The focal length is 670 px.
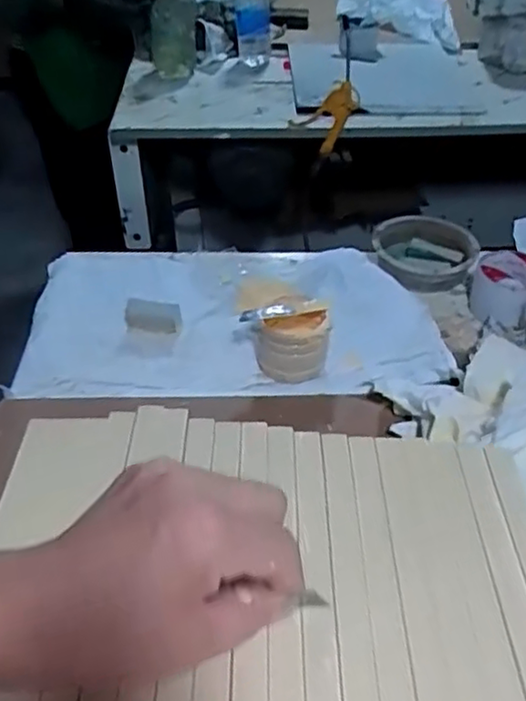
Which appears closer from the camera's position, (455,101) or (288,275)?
(288,275)

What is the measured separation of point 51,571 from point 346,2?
5.412ft

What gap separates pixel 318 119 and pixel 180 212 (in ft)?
1.86

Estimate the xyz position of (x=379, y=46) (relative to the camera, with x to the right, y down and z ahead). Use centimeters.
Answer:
(25.2, -65.9, 142.1)

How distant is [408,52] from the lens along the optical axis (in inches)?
55.54

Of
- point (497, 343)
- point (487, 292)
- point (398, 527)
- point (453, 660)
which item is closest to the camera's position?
point (453, 660)

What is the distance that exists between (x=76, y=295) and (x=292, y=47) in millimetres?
954

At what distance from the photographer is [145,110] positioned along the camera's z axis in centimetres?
120.0

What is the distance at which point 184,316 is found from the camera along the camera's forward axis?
759 mm

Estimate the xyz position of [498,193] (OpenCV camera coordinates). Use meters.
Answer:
(0.591, -0.395, 1.650)

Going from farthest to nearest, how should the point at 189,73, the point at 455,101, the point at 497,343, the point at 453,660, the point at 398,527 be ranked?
the point at 189,73 > the point at 455,101 > the point at 497,343 > the point at 398,527 > the point at 453,660

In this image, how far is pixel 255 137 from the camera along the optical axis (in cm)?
115.3

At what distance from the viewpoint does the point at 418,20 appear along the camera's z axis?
1.53 m

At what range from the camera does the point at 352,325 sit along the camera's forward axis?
28.79 inches

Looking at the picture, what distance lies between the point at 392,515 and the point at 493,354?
332mm

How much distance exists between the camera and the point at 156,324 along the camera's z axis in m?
0.73

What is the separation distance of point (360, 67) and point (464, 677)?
1.20m

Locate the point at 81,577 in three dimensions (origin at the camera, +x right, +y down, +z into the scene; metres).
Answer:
(-0.067, 0.084, 0.251)

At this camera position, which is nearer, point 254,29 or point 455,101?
point 455,101

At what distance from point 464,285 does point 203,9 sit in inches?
38.43

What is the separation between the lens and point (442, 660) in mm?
289

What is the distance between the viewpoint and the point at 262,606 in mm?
286

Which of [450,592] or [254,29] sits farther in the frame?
[254,29]
